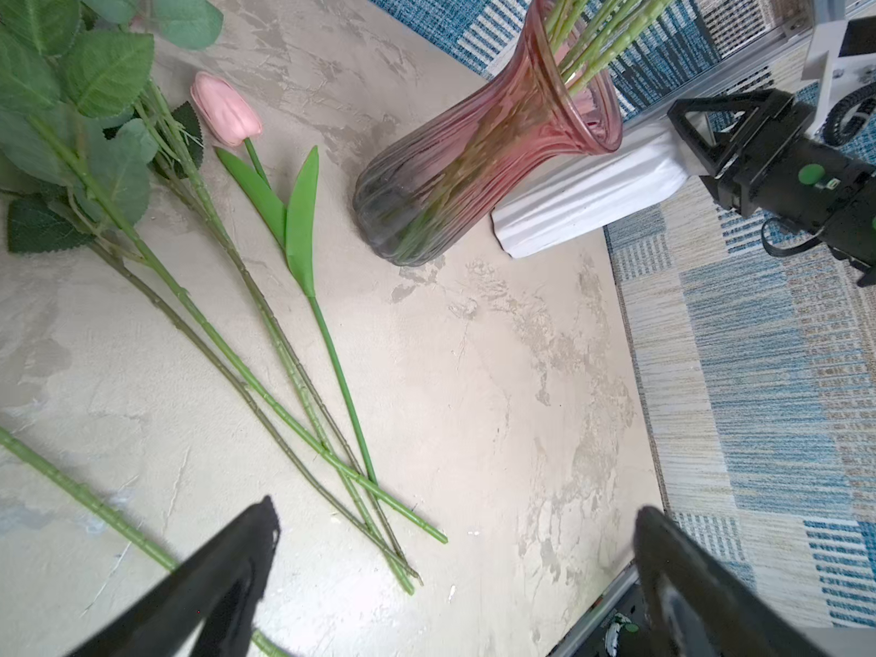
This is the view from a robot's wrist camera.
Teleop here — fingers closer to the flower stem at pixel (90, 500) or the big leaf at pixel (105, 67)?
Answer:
The flower stem.
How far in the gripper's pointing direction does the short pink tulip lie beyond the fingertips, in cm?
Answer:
~23.2 cm.
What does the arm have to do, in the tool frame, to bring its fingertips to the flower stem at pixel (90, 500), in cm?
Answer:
Left by 19.4 cm / down by 8.0 cm / forward by 7.0 cm.
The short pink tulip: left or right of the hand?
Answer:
Left.
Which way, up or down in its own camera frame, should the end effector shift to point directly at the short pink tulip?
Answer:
Up.
